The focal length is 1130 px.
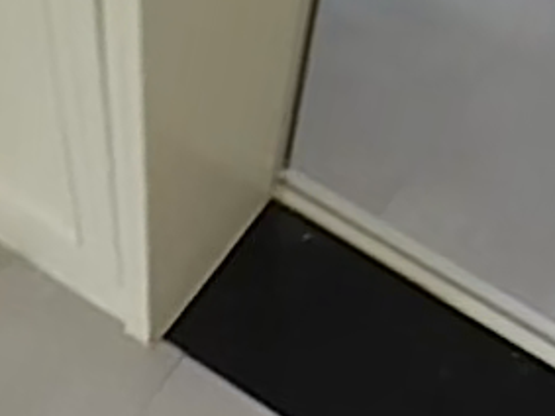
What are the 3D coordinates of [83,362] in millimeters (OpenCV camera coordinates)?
(-231, 183, 1322)

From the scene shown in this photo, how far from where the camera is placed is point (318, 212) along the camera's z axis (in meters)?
1.46

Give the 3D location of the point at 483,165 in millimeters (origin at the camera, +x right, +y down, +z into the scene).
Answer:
(261, -53, 1473)

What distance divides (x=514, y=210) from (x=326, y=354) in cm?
30.0

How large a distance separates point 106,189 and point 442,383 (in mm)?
504

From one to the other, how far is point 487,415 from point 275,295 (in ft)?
0.95

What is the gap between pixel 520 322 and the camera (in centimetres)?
140.1

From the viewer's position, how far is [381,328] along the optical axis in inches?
54.64

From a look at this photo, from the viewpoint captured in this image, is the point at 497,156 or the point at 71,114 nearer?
the point at 71,114

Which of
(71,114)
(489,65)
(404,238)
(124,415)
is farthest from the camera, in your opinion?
(489,65)

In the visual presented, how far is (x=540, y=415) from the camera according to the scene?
136.0cm

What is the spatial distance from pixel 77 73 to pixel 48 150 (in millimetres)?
178

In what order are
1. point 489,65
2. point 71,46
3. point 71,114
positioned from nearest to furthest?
point 71,46
point 71,114
point 489,65

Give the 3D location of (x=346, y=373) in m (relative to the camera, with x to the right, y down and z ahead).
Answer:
(0.082, 0.200, 1.366)

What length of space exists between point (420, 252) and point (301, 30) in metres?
0.37

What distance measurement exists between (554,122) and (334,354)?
406mm

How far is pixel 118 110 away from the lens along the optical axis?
37.76 inches

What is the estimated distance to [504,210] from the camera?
4.754ft

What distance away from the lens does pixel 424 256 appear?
143.4 cm

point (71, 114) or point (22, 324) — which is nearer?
point (71, 114)

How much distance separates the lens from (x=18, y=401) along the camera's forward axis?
1300 mm

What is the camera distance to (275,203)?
1.47 metres

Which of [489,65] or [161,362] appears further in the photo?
[489,65]
